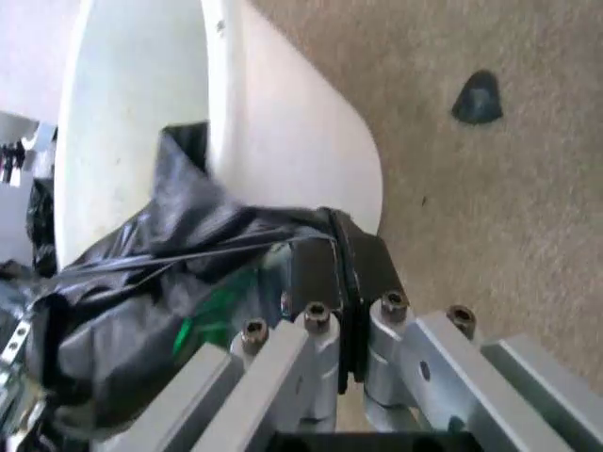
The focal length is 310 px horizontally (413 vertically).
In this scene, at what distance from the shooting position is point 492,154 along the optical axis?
30.7 centimetres

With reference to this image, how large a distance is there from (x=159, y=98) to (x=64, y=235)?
0.140 metres

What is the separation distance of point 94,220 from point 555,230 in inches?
17.35

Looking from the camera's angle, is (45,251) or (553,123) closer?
(553,123)

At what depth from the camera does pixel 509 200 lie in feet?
0.974

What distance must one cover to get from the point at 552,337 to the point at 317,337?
29.4 cm

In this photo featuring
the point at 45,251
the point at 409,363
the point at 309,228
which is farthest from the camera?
the point at 45,251

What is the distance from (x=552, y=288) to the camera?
275 millimetres

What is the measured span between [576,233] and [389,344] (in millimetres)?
280

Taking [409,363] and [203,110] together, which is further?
[203,110]

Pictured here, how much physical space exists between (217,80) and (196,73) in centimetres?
22.2

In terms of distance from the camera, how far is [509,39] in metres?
0.302

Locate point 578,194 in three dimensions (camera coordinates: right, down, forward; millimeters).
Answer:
(246, -22, 268)

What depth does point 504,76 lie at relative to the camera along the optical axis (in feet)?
0.994

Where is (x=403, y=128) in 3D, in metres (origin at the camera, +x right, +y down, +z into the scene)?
(0.123, -0.088, 0.359)

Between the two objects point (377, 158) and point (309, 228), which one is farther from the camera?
point (377, 158)

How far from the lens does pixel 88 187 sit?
0.311m

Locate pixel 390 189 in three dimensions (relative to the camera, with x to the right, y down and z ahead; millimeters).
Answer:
(109, -34, 365)

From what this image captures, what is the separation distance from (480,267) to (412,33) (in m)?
0.213

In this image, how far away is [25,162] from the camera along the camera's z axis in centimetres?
136.0

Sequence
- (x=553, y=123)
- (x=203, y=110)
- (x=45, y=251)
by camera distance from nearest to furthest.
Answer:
(x=553, y=123), (x=203, y=110), (x=45, y=251)

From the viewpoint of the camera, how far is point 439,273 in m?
0.332

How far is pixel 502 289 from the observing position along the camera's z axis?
297mm
